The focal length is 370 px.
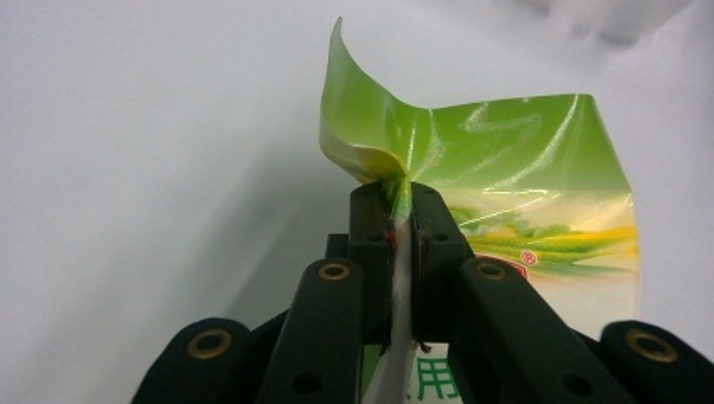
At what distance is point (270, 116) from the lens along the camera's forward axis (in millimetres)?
182

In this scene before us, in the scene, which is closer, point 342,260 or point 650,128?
point 342,260

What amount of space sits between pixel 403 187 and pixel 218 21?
0.17m

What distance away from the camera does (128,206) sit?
16.2cm

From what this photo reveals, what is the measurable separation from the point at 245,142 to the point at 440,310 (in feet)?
0.43

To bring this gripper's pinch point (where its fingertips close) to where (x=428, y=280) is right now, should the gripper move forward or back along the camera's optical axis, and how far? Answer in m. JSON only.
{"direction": "back", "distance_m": 0.033}

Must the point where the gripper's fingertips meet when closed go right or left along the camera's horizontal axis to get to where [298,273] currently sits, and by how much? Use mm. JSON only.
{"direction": "left", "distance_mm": 35}

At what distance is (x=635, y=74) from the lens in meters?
0.21

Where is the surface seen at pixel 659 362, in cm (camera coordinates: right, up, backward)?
(4.4, -2.3, -5.3)

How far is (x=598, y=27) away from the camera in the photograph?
21.4 centimetres

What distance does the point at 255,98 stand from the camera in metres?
0.19

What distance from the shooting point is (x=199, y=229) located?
16.1 cm

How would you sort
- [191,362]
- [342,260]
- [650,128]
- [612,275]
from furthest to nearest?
1. [650,128]
2. [612,275]
3. [342,260]
4. [191,362]

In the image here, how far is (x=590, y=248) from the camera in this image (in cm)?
15.6

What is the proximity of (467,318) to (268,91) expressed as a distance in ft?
0.52

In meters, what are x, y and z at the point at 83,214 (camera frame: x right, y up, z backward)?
(-0.121, -0.005, -0.160)

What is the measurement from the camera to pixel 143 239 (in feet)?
0.52

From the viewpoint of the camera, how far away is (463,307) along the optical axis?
2.76 inches

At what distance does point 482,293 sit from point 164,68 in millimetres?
194

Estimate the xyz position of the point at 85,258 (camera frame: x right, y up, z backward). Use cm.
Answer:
(-11.5, -2.4, -15.3)

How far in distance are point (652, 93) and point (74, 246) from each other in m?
0.30

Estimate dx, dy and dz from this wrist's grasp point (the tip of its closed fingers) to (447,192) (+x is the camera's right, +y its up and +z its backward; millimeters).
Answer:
(28, 11, -38)

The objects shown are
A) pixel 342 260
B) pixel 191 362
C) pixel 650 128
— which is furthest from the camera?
pixel 650 128

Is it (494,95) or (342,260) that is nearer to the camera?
(342,260)

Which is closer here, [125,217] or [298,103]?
[125,217]

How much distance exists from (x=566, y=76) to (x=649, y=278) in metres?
0.11

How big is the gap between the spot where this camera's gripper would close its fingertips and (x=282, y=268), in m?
0.06
